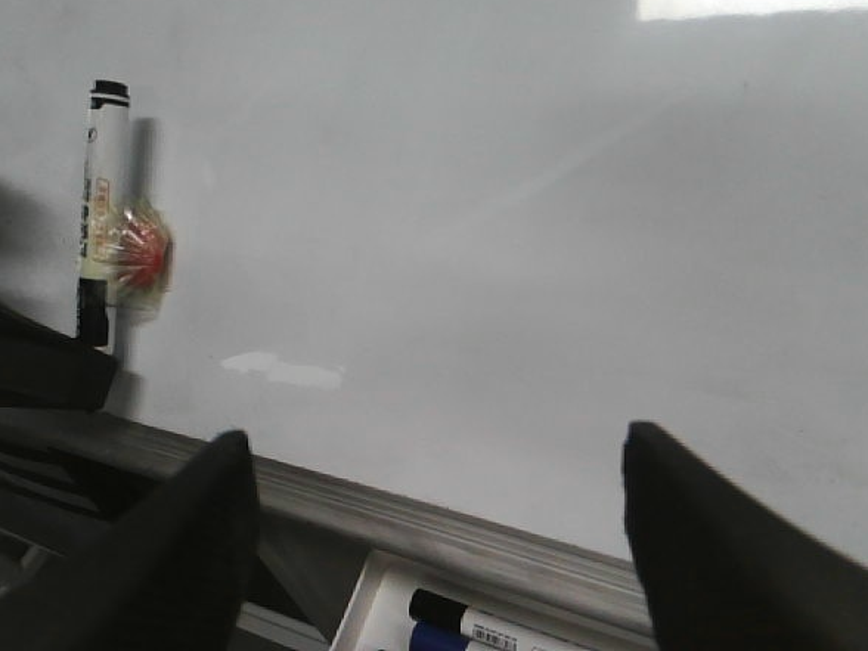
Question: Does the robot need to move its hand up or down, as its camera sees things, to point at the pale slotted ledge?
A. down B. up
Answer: A

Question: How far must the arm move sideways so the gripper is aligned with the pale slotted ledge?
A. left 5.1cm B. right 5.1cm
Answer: B

